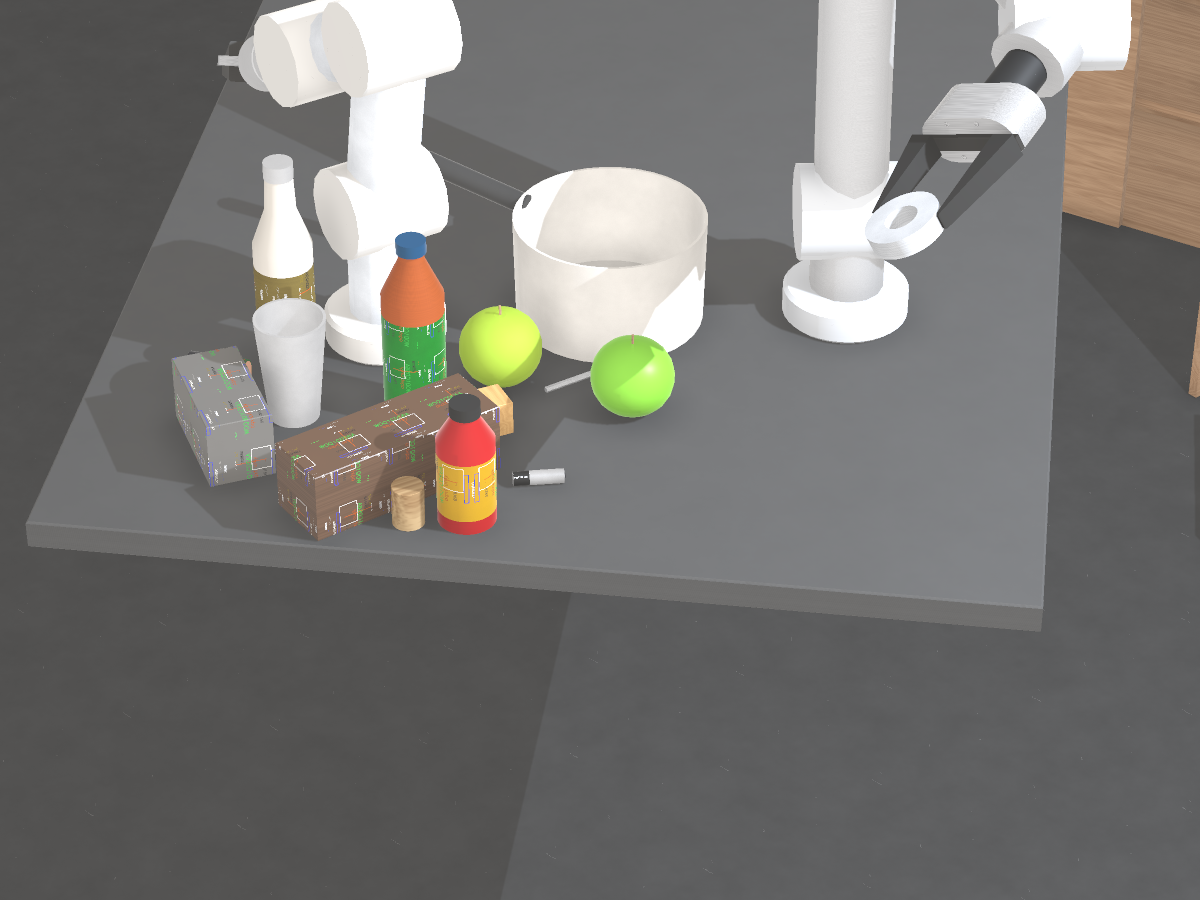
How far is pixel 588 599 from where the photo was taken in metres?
4.518

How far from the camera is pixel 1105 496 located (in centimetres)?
470.9

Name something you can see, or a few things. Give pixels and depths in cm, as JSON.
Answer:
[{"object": "bottle", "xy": [466, 469], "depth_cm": 324.8}, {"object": "box", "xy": [368, 457], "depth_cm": 326.8}]

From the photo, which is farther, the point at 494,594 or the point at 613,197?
the point at 494,594

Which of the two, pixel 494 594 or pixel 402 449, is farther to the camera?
pixel 494 594

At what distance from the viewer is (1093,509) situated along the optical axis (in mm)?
4684

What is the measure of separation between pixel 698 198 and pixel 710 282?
11.8cm

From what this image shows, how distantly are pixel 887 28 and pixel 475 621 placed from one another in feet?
4.307

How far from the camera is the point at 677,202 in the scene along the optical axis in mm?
3611

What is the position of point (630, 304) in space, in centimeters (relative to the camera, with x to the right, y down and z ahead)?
(3.1, -14.6, 349.1)

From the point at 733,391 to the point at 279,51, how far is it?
564 millimetres

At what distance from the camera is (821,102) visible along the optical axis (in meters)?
3.466

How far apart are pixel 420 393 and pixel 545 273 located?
22.1cm

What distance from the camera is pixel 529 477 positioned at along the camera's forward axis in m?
3.348

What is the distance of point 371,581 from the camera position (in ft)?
14.920

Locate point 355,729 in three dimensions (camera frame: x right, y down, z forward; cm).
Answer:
(-30.3, 34.6, 430.1)

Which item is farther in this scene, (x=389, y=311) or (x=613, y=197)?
(x=613, y=197)

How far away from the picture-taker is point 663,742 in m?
4.283
